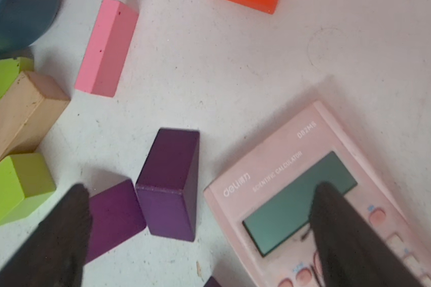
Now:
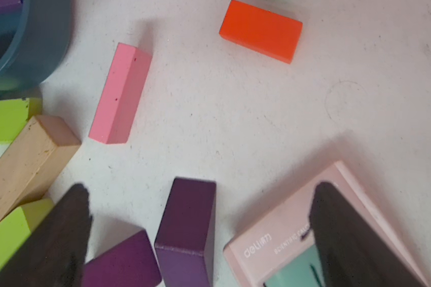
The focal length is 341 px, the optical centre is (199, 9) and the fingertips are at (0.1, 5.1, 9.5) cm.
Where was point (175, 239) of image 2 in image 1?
[157, 181]
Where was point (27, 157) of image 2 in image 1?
[16, 109]
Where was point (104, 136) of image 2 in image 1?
[89, 85]
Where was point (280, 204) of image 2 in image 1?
[259, 145]
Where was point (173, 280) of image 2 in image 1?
[156, 223]
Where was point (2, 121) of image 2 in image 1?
out of view
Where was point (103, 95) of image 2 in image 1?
[88, 47]
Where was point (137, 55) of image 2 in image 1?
[122, 8]
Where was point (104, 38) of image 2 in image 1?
[92, 0]
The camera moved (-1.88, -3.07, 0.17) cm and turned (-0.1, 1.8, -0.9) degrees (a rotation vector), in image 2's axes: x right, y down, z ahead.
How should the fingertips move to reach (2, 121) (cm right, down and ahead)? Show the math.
In image 1: out of view, so can't triangulate
Depth ≈ 26.0 cm
Right of the camera ≈ -14.9 cm
Down from the camera ≈ 8.0 cm
Offset = (right, down, depth) − fingertips = (-14.9, 8.0, 26.0) − (0.1, 5.1, 9.5) = (-15.0, 2.9, 16.5) cm
Between the fingers? no
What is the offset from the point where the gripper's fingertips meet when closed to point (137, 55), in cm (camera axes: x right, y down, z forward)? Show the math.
In image 1: (122, 8)
Lens distortion: small, but non-square pixels can throw off triangulation
Depth ≈ 23.4 cm
Right of the camera ≈ -4.2 cm
Down from the camera ≈ 2.9 cm
Offset = (right, down, depth) − fingertips = (-4.2, 2.9, 23.4) − (0.1, 5.1, 9.5) = (-4.3, -2.2, 13.9) cm
Between the fingers? no
